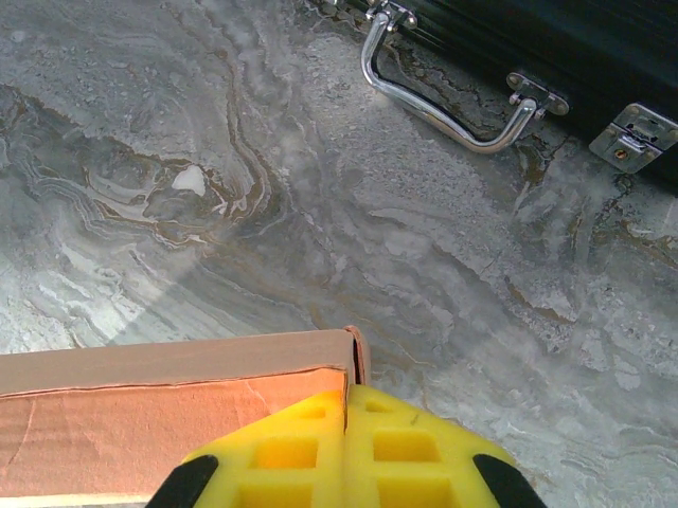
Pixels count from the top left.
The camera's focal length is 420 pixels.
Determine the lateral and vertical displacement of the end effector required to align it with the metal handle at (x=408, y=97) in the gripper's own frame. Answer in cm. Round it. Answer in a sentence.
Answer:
The alignment correction needed for the metal handle at (x=408, y=97) in gripper coordinates is 4 cm right and 5 cm up.
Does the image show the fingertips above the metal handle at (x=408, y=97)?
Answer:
No.
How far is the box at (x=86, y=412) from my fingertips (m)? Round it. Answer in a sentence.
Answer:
The distance from the fingertips to the box at (x=86, y=412) is 0.07 m.
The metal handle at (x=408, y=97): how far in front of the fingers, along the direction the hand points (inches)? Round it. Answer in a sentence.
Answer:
To be level with the metal handle at (x=408, y=97), the gripper must still advance 7 in.
